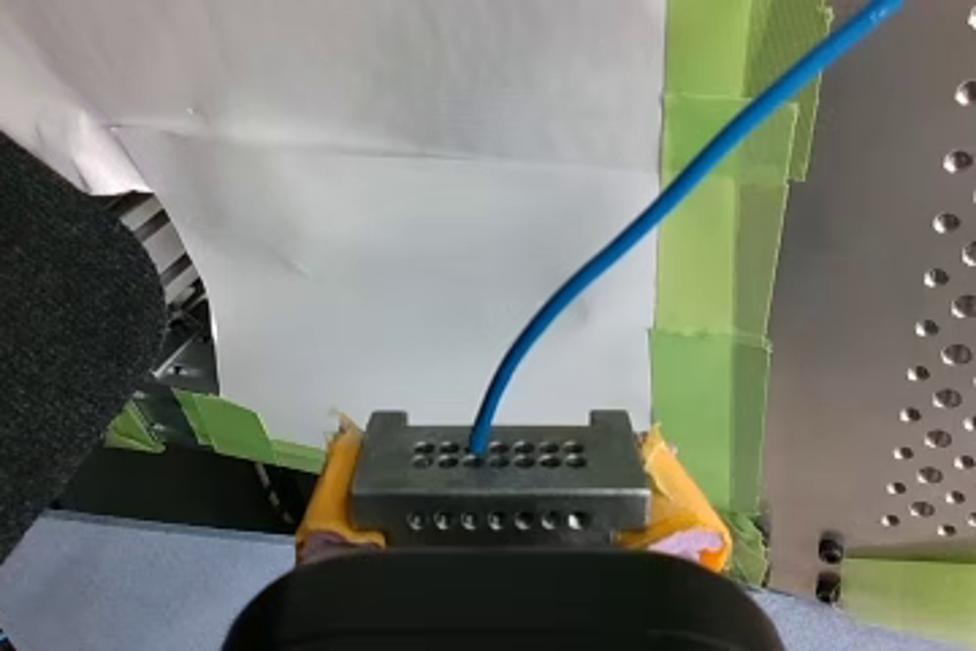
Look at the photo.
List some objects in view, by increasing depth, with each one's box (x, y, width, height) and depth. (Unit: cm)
- green tape: [651, 0, 179, 518]; 27.6 cm
- green tape: [718, 510, 52, 76]; 37.5 cm
- green tape: [174, 391, 151, 81]; 50.4 cm
- green tape: [106, 401, 59, 52]; 54.4 cm

